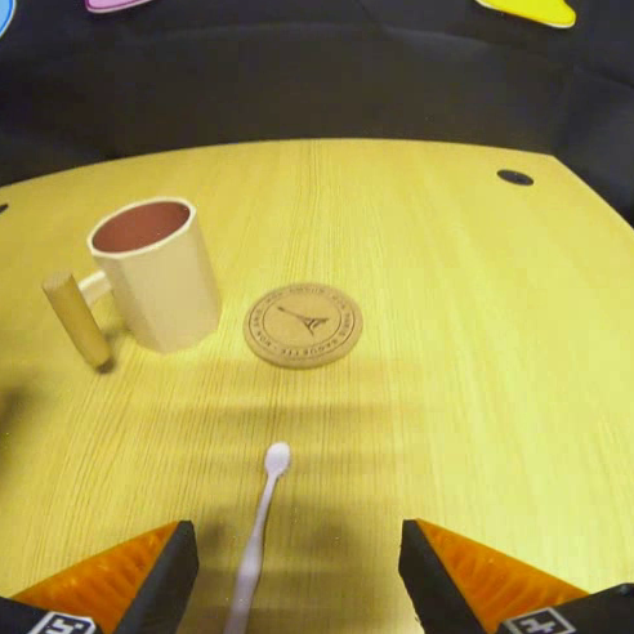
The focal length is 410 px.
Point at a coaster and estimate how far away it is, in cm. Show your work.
Pixel: (306, 322)
Edges: (245, 326), (361, 326)
Apparent size = 361 - 245 = 116 px
Actual size ~ 9.1 cm
Distance from the camera = focal length * actual size / apparent size = 410 * 9.1 / 116 = 32.2 cm
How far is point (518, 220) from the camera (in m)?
0.401
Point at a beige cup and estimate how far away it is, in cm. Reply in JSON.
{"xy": [168, 293], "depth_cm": 27.7}
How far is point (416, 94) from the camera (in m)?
0.501
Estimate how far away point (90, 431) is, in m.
0.272
